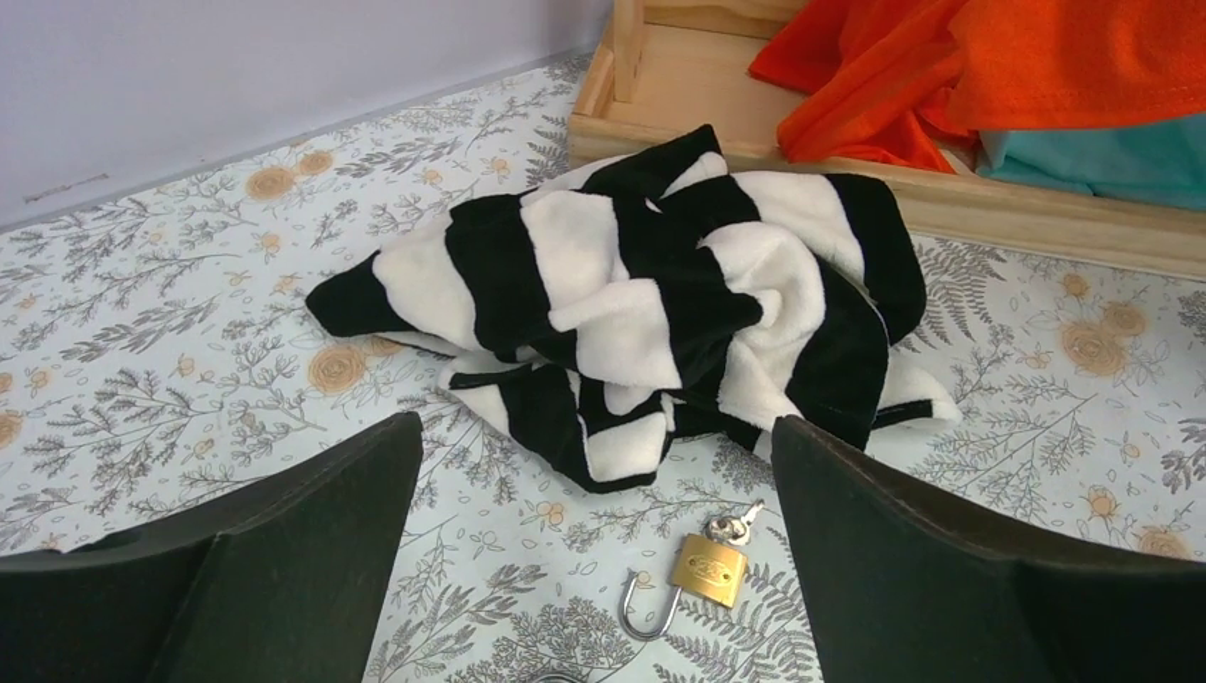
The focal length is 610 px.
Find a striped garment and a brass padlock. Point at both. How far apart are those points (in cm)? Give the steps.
Striped garment: at (663, 299), depth ≈ 33.1 cm
Brass padlock: at (710, 569), depth ≈ 34.6 cm
Offset across the image ≈ 15.4 cm
Depth offset = 34.6 - 33.1 = 1.5 cm
Distance = √(offset across the image² + depth offset²) = √(15.4² + 1.5²) = 15.5 cm
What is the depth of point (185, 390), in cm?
41.7
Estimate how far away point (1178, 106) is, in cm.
24.3
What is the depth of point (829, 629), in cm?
11.3
